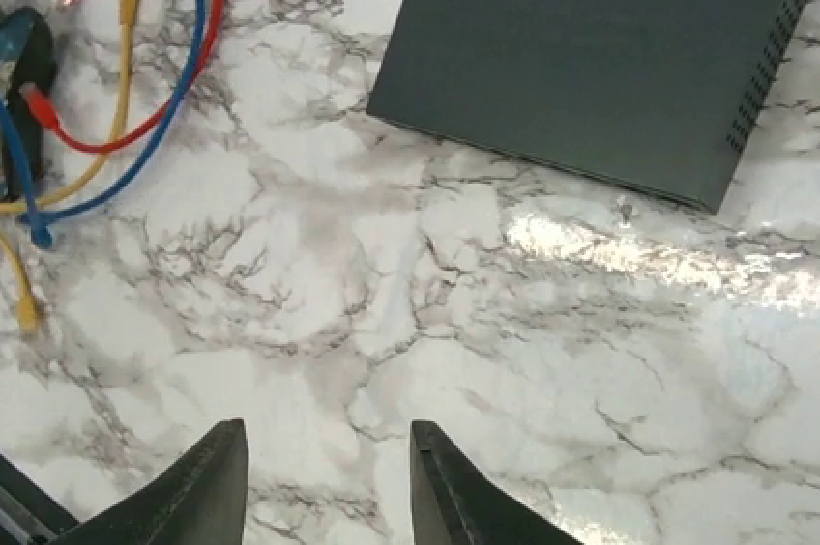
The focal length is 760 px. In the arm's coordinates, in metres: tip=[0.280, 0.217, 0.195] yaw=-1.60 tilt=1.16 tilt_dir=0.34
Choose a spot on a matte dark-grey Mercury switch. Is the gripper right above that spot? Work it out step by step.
Matte dark-grey Mercury switch: at (604, 39)
Spot straight below the gripper: (640, 442)
Offset right in the image ≈ 0.007 m (measured parallel to the ground, though from here the point appears left of the landing spot)
Offset up in the image ≈ 0.146 m
Image right, in the arm's axes = (cos(yaw), sin(yaw)) = (cos(-1.60), sin(-1.60)) = (-0.029, -1.000)
Image up, in the arm's axes = (-sin(yaw), cos(yaw)) = (1.000, -0.029)
Move = offset right · image right + offset up · image up = 0.007 · (-0.029, -1.000) + 0.146 · (1.000, -0.029) = (0.146, -0.011) m
Target = tip + move = (0.280, 0.217) + (0.146, -0.011) = (0.426, 0.206) m
Distance to move = √(0.146² + (-0.011)²) = 0.146 m
Lined up (within 0.02 m)? 0.146 ≥ 0.02, so no
